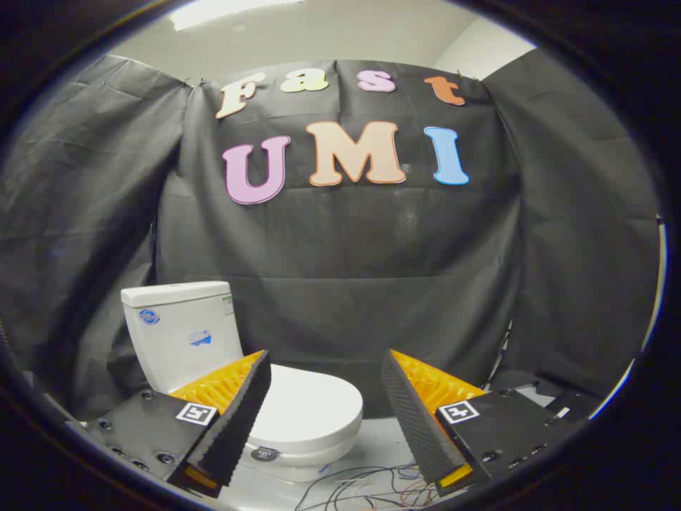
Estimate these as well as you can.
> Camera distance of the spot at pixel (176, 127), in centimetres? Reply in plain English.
Depth: 71.7 cm.
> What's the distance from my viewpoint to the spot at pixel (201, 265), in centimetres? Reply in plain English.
Maybe 79.2 cm.
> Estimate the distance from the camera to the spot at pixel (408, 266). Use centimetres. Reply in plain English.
The camera is 77.7 cm from the spot at pixel (408, 266).
